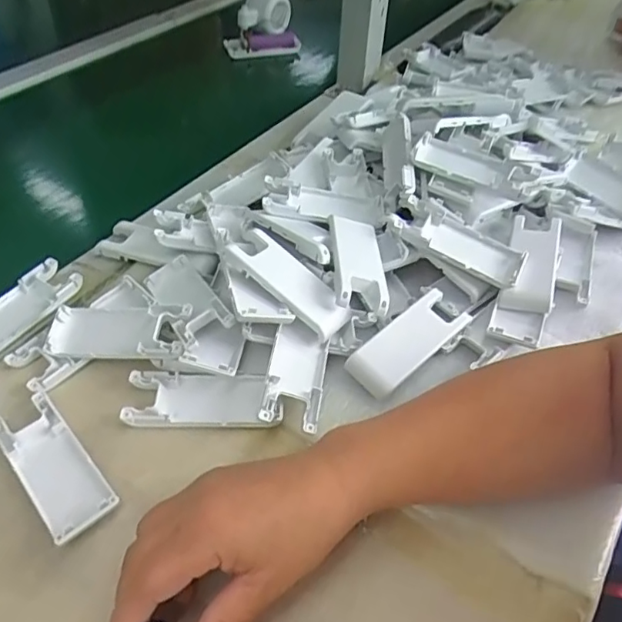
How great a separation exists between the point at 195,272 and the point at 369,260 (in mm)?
137

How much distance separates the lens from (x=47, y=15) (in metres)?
1.01

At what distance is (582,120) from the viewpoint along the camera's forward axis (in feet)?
2.17

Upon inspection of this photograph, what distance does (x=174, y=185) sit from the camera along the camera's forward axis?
1.31 metres

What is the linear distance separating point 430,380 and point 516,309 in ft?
0.32

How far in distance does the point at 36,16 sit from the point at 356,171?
824 millimetres

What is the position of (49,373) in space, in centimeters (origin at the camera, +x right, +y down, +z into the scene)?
(-18.2, 4.4, 38.8)

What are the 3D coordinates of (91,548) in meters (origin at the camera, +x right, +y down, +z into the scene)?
(-0.126, 0.137, 0.321)

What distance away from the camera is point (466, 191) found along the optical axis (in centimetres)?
46.7

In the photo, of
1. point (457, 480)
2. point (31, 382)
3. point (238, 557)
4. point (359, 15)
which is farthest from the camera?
point (359, 15)

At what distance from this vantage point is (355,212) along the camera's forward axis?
0.49m

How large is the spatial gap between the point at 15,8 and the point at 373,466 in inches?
42.13

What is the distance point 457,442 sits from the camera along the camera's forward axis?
12.14 inches

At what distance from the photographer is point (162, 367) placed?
0.39 metres

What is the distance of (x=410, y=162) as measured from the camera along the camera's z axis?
0.48m

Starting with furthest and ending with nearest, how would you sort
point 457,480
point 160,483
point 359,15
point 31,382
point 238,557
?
point 359,15 > point 31,382 > point 160,483 > point 457,480 > point 238,557

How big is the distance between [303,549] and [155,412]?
142 millimetres

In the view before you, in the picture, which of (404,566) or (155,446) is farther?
(155,446)

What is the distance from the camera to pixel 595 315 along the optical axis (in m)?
0.45

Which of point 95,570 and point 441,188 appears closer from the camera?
point 95,570

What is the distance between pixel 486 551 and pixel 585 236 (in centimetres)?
31.2

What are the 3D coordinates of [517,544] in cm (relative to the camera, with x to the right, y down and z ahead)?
(12.1, 13.7, 32.8)

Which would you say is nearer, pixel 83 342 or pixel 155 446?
pixel 155 446
